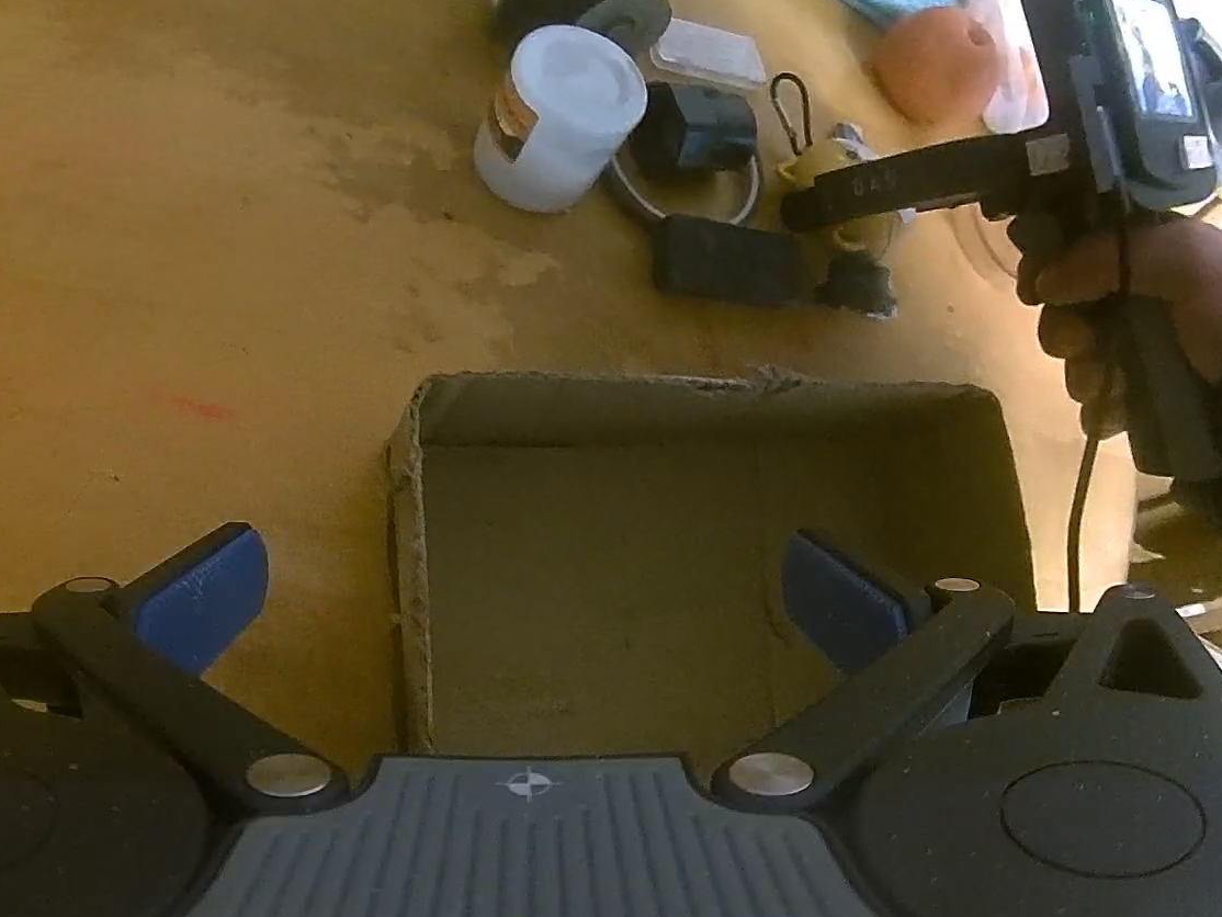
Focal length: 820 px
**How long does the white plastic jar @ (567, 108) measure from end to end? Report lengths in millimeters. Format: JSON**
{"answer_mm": 78}

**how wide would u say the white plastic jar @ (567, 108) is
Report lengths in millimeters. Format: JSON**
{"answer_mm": 50}

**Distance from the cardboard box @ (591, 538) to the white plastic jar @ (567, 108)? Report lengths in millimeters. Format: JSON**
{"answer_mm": 158}

